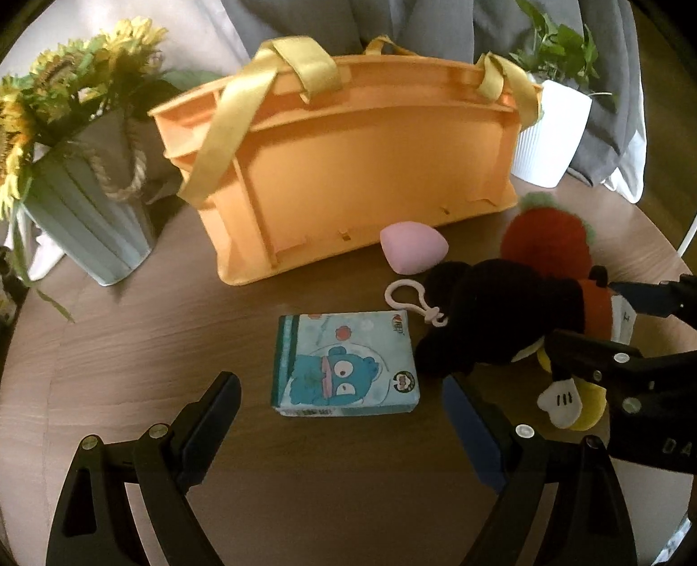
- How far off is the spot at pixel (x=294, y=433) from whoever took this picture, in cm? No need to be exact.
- It's roughly 13 cm from the lens.
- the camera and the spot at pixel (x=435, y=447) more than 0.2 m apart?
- No.
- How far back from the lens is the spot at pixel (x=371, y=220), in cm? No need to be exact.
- Maybe 21 cm.
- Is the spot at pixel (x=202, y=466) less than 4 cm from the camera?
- No.
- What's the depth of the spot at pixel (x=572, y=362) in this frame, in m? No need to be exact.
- Estimated at 0.09 m.
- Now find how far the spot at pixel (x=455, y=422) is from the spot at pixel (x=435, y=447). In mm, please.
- Roughly 46 mm.
